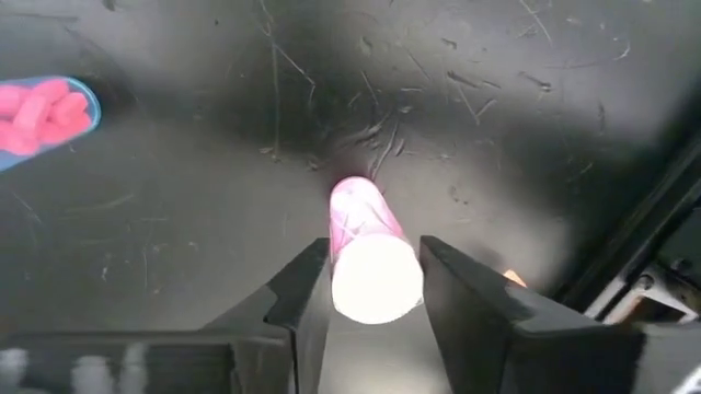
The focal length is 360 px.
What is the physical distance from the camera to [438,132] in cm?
15.0

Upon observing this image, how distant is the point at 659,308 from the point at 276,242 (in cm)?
19.3

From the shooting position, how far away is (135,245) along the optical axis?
0.165 meters

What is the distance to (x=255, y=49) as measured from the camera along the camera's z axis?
0.441 feet

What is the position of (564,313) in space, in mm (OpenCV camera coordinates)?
(38, 21, 62)

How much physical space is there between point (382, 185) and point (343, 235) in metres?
0.056

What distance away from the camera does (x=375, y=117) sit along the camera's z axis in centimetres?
14.6

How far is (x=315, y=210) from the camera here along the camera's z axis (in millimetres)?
161

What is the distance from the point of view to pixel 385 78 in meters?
0.140

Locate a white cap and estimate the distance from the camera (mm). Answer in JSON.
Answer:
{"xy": [376, 278], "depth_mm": 91}

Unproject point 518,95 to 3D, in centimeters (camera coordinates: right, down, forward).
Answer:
(6.9, -4.0, 14.5)

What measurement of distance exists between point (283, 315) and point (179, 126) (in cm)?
11.1

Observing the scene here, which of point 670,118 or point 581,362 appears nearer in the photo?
point 581,362

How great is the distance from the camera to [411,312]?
0.186 meters

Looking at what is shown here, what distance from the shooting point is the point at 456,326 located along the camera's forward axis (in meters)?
0.079

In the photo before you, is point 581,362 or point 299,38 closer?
point 581,362

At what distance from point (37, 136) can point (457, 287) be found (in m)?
0.132

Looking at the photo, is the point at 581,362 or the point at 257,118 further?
the point at 257,118

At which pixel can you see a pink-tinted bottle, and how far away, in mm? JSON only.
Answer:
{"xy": [370, 252], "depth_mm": 90}
